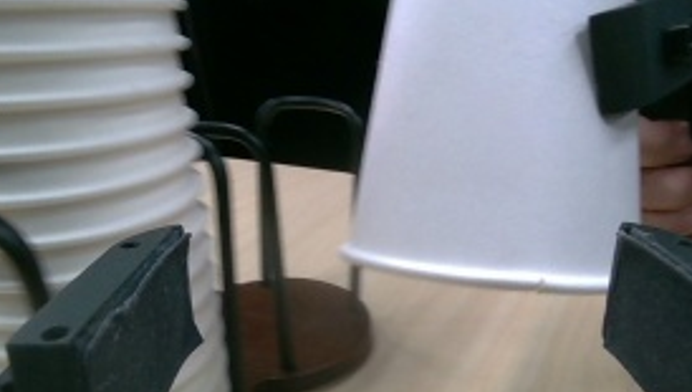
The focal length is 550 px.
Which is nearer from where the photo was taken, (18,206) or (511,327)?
(18,206)

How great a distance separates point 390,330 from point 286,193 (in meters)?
0.29

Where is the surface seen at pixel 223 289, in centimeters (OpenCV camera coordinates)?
(-4.9, 3.7, 21.6)

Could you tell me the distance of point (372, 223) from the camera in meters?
0.15

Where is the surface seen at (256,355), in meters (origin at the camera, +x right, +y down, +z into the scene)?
(-0.046, 0.082, 0.277)

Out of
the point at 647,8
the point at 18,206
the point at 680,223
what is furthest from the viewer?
the point at 680,223

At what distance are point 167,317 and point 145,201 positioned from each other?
0.09 meters

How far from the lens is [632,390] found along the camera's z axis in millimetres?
261

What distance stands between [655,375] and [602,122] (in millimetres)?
67

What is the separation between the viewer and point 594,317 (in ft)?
1.07

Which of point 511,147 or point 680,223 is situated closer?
point 511,147

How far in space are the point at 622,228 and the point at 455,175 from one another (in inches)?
1.76

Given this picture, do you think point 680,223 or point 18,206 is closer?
point 18,206

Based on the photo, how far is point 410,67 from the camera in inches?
5.65

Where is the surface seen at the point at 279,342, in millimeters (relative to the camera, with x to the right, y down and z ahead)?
(-32, 71, 262)

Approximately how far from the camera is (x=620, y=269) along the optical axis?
0.10 m

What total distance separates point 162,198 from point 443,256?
9.1cm

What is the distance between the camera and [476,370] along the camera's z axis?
279 mm

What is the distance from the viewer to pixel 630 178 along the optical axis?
138 millimetres

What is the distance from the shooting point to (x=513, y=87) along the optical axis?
0.426 ft

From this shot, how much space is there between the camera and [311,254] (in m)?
0.43

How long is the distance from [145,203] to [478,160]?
0.10m

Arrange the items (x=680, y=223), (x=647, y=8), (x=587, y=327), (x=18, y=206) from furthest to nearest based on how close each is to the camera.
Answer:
1. (x=587, y=327)
2. (x=680, y=223)
3. (x=18, y=206)
4. (x=647, y=8)
